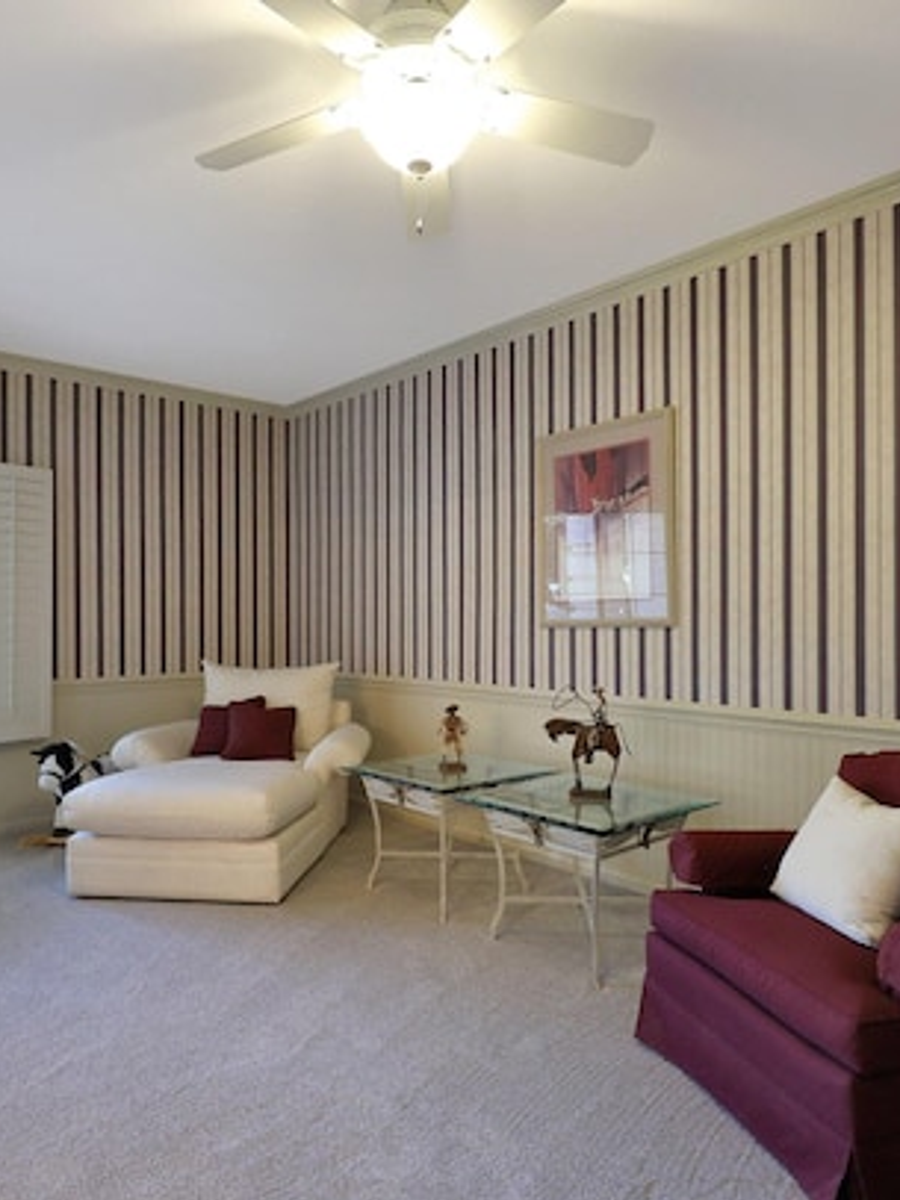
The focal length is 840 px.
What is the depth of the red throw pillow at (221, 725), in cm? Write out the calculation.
Edges: (190, 755), (265, 699)
Physical size: about 49.9 cm
Apparent size = sqrt((265 - 190)^2 + (755 - 699)^2) = 94 px
Depth = focal length * physical size / apparent size = 840 * 49.9 / 94 = 445.9 cm
